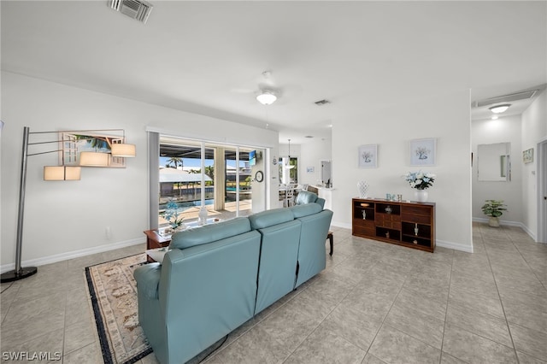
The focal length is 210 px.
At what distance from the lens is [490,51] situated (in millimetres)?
2461

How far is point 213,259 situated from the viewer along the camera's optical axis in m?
1.48

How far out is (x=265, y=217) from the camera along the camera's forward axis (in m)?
1.98

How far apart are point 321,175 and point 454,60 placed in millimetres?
6915

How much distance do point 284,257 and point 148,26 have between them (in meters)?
2.63

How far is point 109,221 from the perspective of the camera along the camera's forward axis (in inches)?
148

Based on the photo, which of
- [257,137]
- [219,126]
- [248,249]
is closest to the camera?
[248,249]

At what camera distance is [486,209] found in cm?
519

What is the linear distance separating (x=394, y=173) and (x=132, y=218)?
17.5 ft

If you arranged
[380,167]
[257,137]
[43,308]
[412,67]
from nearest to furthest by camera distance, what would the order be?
1. [43,308]
2. [412,67]
3. [380,167]
4. [257,137]

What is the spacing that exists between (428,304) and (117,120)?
530 centimetres

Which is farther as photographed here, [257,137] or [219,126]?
[257,137]

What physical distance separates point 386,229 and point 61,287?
5.19 meters

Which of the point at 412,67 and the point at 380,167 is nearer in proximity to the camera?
the point at 412,67

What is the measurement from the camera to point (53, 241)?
3.26 metres

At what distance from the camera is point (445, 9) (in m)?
1.85

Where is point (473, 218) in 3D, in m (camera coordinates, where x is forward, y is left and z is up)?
(5.64, -5.38, -0.98)

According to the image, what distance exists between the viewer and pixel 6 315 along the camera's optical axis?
6.62 feet

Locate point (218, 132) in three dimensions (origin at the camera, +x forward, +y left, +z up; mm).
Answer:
(5434, 1425, 1293)

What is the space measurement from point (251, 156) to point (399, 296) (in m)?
5.37

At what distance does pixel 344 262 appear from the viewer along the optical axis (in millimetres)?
3232

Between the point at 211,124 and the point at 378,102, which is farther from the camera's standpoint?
the point at 211,124

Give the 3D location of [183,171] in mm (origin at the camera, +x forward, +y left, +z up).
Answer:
(5227, 2243, 266)
